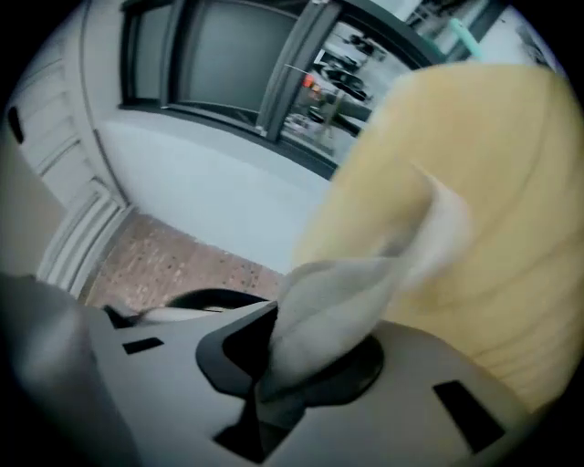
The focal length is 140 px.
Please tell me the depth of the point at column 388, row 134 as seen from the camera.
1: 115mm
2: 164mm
2

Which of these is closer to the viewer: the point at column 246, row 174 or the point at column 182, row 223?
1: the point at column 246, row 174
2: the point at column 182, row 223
1

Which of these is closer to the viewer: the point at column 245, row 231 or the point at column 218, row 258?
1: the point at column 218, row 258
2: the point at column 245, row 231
2

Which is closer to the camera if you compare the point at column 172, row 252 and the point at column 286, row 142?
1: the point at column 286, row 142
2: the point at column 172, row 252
1

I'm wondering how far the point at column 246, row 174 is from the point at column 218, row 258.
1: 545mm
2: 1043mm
2

